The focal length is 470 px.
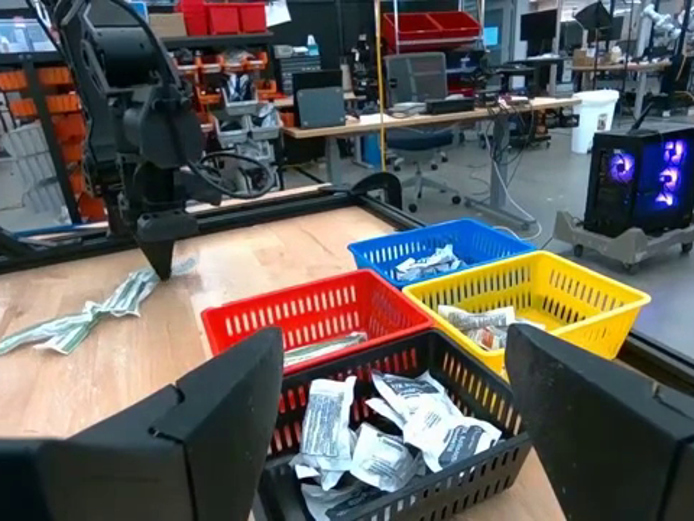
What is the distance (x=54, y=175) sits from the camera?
2.50 meters

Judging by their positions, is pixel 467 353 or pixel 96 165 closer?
pixel 467 353

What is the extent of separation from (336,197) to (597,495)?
0.75m

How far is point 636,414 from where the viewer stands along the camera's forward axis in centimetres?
6.5

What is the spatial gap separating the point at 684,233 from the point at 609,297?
241.6cm

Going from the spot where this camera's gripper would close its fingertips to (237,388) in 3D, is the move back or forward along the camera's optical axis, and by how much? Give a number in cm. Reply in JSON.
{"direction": "back", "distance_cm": 3.4}

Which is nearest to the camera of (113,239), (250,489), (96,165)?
(250,489)

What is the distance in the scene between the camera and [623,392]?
0.07 meters

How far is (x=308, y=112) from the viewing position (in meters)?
2.36

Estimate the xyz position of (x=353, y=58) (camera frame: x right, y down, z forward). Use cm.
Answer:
(6.6, -206.5, 481.9)

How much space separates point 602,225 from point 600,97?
2291mm

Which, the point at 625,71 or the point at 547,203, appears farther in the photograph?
the point at 625,71

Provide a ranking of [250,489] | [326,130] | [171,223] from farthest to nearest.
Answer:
[326,130], [171,223], [250,489]

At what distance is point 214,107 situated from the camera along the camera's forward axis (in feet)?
7.36

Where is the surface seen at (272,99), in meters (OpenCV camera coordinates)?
(-0.378, -0.816, 2.385)

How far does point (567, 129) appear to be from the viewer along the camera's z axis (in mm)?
5185

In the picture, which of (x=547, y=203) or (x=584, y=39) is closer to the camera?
(x=547, y=203)

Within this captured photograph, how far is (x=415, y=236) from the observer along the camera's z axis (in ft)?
1.66

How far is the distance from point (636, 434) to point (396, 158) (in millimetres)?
3934

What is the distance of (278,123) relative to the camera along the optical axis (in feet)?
7.63

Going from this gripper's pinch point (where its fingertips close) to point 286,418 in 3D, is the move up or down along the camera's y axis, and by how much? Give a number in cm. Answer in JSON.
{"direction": "down", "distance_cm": 8.1}

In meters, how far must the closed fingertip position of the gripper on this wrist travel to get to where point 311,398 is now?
0.18

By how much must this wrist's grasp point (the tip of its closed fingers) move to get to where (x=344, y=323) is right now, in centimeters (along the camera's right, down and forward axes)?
(-1.3, 3.7, 31.5)

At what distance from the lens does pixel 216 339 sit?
34.7 centimetres

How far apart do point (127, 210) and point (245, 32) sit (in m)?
1.95

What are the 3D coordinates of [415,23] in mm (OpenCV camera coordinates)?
(709, -2444, 4860)

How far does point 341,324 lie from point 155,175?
268 mm
